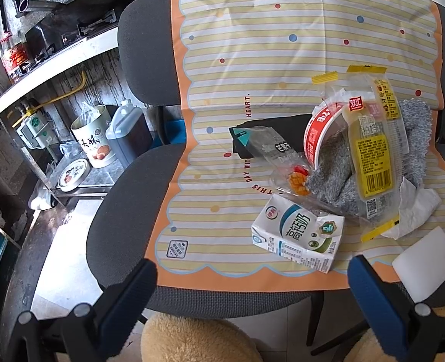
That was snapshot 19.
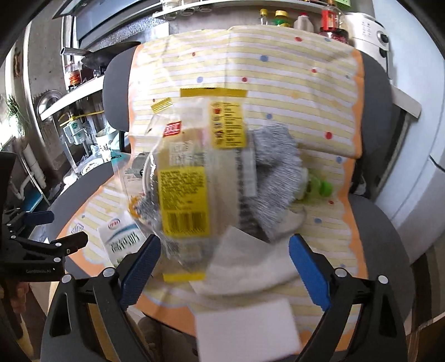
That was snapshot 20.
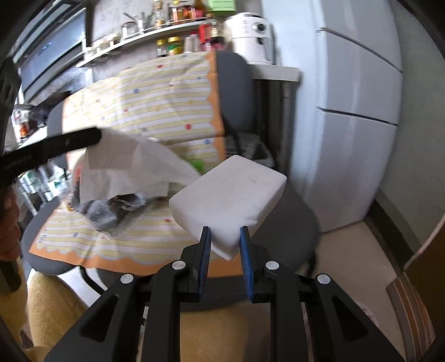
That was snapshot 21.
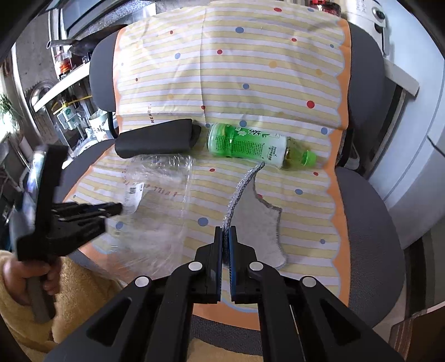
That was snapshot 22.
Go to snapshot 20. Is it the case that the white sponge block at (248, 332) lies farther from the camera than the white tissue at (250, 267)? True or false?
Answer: false
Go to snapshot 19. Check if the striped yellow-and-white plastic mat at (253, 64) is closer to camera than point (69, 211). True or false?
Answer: true
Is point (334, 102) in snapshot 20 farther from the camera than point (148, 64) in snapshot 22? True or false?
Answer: false
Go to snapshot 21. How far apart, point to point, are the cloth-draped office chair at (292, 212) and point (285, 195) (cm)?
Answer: about 5.1 cm
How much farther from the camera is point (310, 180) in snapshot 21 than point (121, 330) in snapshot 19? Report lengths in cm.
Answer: 50.3 cm
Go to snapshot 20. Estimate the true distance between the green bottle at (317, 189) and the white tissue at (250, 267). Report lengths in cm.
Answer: about 22.6 cm
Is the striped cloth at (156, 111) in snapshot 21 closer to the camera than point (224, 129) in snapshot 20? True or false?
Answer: false
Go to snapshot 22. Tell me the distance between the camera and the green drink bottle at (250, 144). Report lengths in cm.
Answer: about 30.1 cm
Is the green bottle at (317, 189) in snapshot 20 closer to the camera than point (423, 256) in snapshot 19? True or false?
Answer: false
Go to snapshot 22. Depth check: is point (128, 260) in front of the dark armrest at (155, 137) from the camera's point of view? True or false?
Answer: true
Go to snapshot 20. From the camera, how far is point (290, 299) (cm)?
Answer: about 17.3 cm
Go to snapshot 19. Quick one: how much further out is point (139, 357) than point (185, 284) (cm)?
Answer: about 32.9 cm
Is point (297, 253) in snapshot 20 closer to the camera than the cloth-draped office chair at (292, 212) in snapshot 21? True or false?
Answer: true
